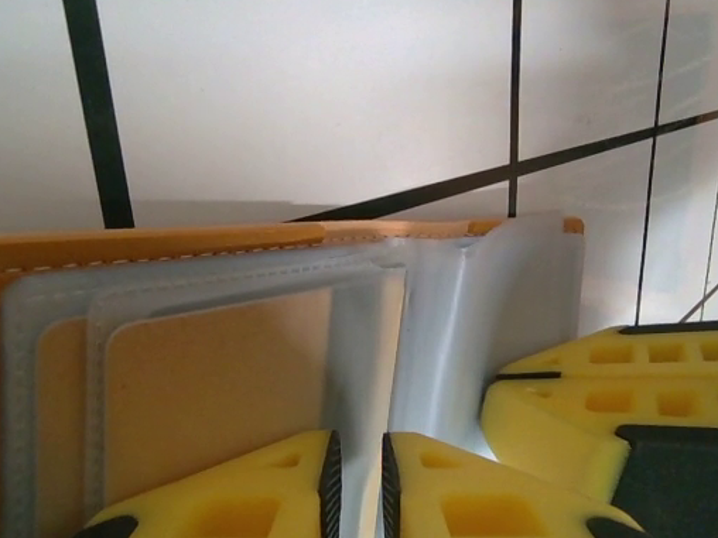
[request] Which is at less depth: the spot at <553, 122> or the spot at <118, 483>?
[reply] The spot at <118, 483>.
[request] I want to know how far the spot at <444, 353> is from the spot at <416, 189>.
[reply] 0.04m.
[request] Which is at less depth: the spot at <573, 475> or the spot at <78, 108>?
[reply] The spot at <78, 108>.
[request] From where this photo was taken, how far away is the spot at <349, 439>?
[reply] 0.10m.
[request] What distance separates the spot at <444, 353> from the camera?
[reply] 0.12m.
